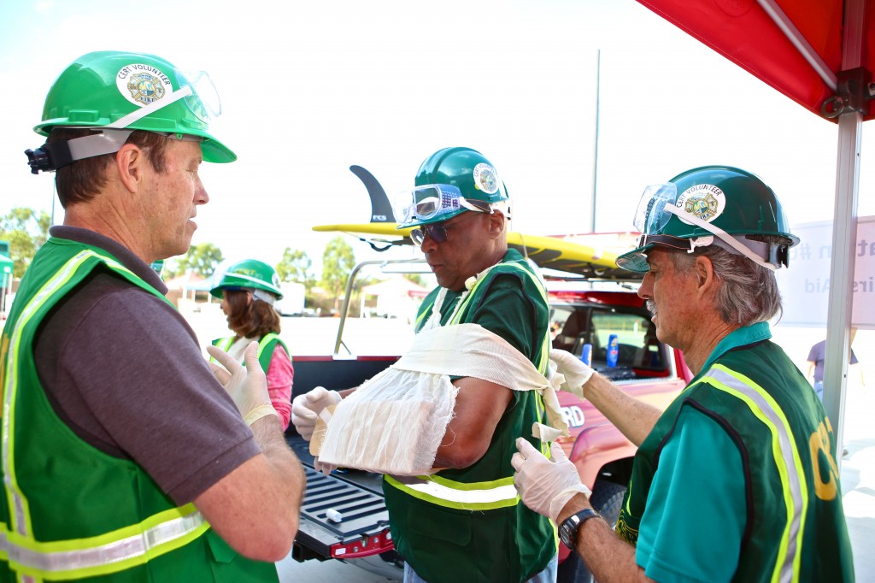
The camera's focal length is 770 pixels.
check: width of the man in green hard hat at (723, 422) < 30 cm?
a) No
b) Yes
a
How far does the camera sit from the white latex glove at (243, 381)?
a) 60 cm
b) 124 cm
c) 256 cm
b
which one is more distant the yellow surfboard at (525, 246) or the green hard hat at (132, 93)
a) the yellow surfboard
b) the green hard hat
a
